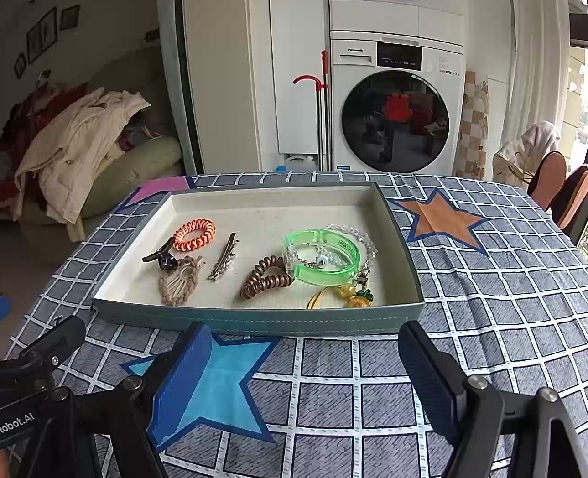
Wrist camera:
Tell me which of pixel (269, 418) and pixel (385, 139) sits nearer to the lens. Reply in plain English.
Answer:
For pixel (269, 418) versus pixel (385, 139), closer to the camera is pixel (269, 418).
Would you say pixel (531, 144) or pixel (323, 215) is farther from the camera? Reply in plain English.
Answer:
Comparing how far pixel (531, 144) and pixel (323, 215) are from the camera, the farther is pixel (531, 144).
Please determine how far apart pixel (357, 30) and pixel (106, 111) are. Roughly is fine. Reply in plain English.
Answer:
The estimated distance from pixel (106, 111) to pixel (357, 30) is 1094 mm.
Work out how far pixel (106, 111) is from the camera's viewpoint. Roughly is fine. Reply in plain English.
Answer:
In camera coordinates, pixel (106, 111) has a depth of 886 mm.
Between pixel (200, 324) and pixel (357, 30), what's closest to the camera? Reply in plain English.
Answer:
Checking pixel (200, 324) against pixel (357, 30), the one with less depth is pixel (200, 324).
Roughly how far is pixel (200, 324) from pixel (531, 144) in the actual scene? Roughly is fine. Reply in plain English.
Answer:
In the real scene, pixel (200, 324) and pixel (531, 144) are separated by 1103 mm, point to point.
